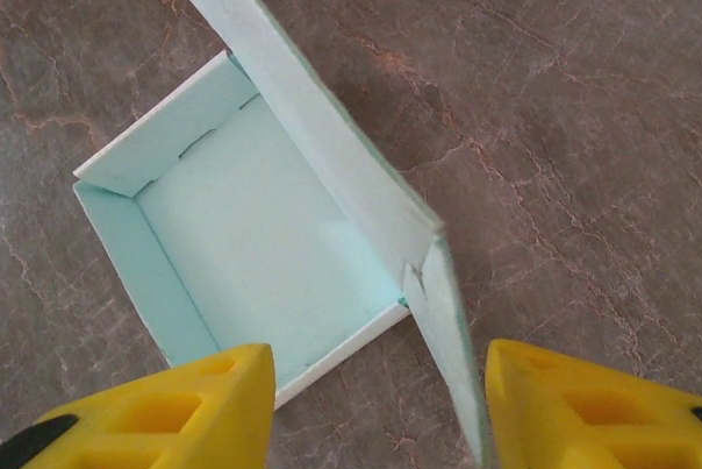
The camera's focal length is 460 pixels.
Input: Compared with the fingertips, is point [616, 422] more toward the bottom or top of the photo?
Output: Bottom.
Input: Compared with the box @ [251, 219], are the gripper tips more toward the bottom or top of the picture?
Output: Bottom.
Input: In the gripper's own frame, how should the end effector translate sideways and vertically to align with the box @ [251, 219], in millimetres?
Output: 69 mm to the left, 49 mm down.
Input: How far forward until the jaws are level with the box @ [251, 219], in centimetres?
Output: 14.7 cm.
